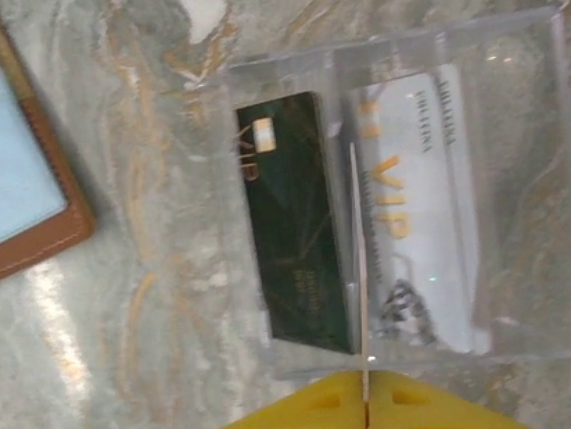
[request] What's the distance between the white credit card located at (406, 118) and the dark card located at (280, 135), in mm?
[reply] 42 mm
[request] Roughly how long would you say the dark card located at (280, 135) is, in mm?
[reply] 83 mm
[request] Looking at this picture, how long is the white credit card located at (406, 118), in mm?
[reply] 84 mm
